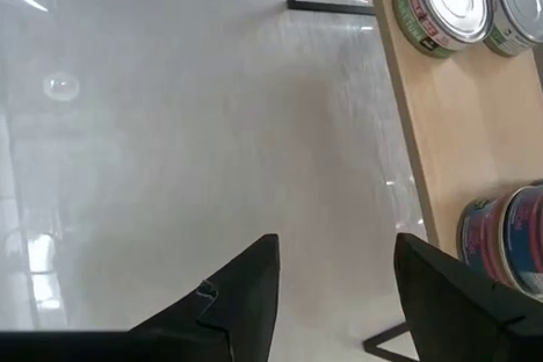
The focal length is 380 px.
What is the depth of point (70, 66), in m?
0.332
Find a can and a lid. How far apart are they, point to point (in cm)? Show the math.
Can: pixel (444, 22), depth ≈ 29.3 cm
Lid: pixel (457, 4), depth ≈ 30.0 cm
Difference across the image ≈ 2.2 cm
Depth difference = 30.0 - 29.3 = 0.7 cm
Total distance = √(difference across the image² + depth difference²) = √(2.2² + 0.7²) = 2.3 cm
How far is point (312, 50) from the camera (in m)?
0.455
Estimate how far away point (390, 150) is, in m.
0.487
